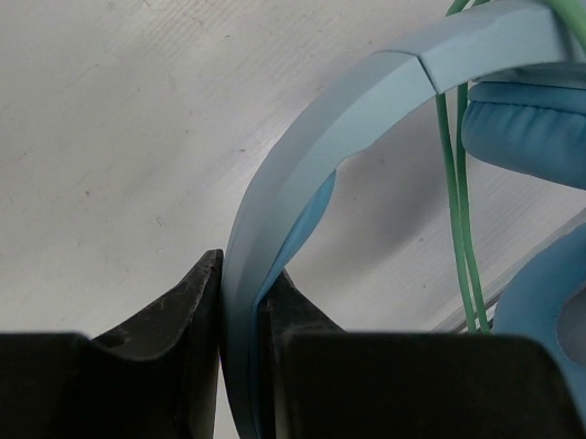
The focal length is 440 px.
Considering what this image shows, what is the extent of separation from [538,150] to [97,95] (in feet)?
0.69

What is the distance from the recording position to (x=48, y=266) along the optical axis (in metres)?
0.26

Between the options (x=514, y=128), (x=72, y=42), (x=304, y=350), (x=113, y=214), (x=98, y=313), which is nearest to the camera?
(x=304, y=350)

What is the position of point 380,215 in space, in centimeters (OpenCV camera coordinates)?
(5.7, -0.3, 29.6)

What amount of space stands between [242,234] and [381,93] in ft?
0.14

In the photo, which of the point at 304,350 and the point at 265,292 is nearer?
the point at 304,350

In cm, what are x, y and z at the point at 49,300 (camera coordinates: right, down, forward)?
(-15.4, 5.1, 26.5)

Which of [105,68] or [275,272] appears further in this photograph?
[105,68]

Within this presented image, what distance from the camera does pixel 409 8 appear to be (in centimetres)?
25.2

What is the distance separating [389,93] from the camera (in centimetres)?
9.1

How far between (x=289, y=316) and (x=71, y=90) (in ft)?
0.67

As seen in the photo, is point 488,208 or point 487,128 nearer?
point 487,128

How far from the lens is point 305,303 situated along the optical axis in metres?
0.10

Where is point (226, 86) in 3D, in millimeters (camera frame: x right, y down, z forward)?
(-38, -75, 244)

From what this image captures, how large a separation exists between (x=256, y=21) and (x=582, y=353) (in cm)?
21.0

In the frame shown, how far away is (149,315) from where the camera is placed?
88 mm

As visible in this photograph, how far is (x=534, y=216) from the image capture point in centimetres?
32.4

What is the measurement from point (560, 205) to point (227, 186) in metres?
0.24

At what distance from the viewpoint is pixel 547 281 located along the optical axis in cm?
16.9

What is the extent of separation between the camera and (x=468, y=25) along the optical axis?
9.3cm

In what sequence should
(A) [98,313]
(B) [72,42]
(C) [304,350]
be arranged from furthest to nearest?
(A) [98,313] → (B) [72,42] → (C) [304,350]

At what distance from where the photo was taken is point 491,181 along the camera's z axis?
0.31 metres

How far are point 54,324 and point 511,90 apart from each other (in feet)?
0.92
